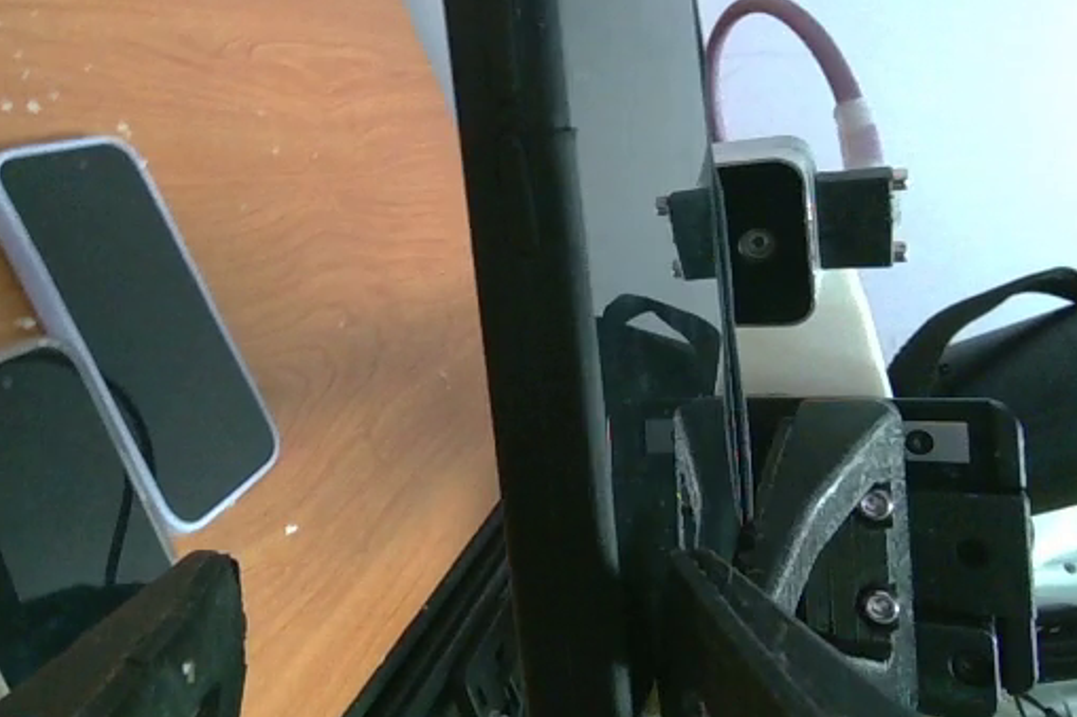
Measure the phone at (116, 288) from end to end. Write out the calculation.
Real span ≈ 15.1 cm
Edges: (40, 144), (231, 502)
Span in the image = sqrt((231 - 40)^2 + (502 - 144)^2) = 406 px
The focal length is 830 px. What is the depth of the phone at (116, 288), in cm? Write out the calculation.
Depth = focal length * real span / span in the image = 830 * 15.1 / 406 = 30.9 cm
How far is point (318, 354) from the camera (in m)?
0.430
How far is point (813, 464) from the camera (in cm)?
16.3
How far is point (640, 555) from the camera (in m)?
0.085
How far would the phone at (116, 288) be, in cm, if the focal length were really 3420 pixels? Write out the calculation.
Depth = focal length * real span / span in the image = 3420 * 15.1 / 406 = 127.2 cm
